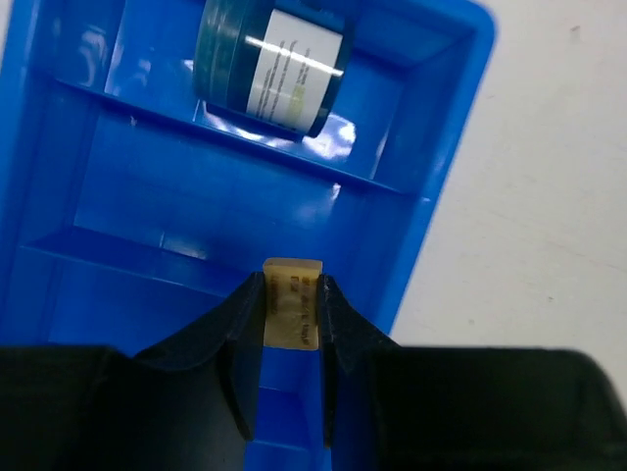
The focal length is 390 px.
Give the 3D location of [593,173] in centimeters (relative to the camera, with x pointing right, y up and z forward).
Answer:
(22.2, 5.1, 29.4)

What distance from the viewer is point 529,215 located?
0.962ft

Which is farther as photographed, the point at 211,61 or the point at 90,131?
the point at 90,131

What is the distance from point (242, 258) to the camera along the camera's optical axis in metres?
0.26

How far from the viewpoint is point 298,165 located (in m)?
0.24

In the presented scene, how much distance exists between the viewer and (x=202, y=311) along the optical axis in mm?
266

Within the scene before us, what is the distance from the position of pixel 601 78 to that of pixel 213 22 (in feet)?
0.92

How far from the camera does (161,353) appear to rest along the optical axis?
2.86 inches

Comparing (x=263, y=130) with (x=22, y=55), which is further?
(x=263, y=130)

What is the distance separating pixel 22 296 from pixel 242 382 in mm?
170

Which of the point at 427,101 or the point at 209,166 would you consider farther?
the point at 209,166

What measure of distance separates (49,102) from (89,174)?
0.227 feet

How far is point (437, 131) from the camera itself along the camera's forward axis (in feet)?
0.63

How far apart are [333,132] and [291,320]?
15.4 centimetres

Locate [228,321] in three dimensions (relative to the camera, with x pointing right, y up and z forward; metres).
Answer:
(-0.019, -0.020, 0.096)

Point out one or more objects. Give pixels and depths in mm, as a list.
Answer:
- tray (460, 128): 187 mm
- pale yellowish eraser (292, 316): 141 mm
- blue-white pot (269, 69): 182 mm

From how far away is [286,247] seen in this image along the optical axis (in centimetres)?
26.7

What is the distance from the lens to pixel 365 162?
26.2 centimetres
